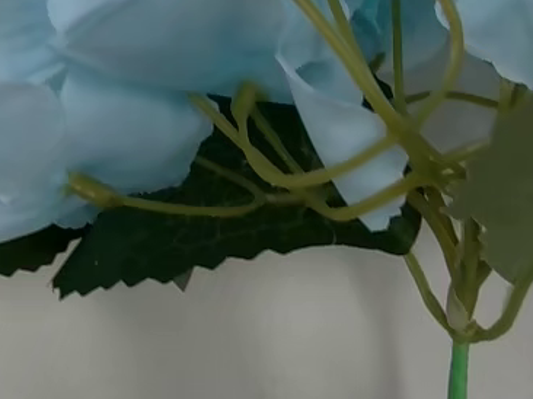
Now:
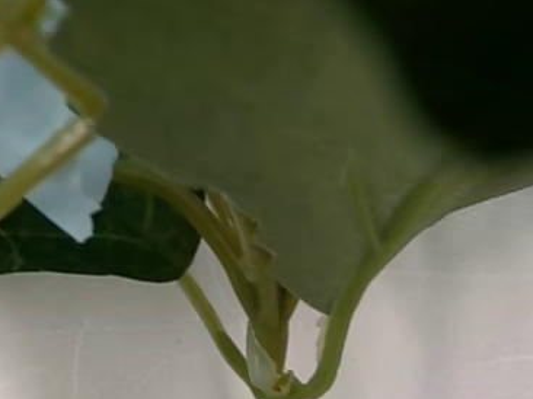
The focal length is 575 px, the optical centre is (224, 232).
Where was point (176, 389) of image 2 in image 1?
[354, 335]
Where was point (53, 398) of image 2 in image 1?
[257, 337]
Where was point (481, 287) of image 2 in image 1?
out of view
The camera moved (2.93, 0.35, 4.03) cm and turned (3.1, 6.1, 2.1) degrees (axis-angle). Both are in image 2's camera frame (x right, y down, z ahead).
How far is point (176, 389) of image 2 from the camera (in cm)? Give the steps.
In image 1: (354, 335)
Lens distortion: small
Corrected for the turn = (354, 335) rotated by (-3.1, -6.1, -2.1) degrees = (296, 362)
Parallax in x = 296 - 176 = 120 px
Pixels from centre = 296 - 224 = 72 px
Depth = (focal length × move right - pixels from centre × move ahead) / parallax = (575 × 2.93 - 72 × 4.03) / 120 = (1684.75 - 290.16) / 120 = 1394.59 / 120 = 11.6 cm
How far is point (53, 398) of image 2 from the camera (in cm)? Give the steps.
In image 1: (257, 337)
Lens distortion: small
Corrected for the turn = (257, 337) rotated by (-3.1, -6.1, -2.1) degrees = (200, 369)
Parallax in x = 200 - 53 = 147 px
Pixels from centre = 200 - 224 = -24 px
Depth = (focal length × move right - pixels from centre × move ahead) / parallax = (575 × 2.93 - (-24) × 4.03) / 147 = (1684.75 - (-96.72)) / 147 = 1781.47 / 147 = 12.1 cm
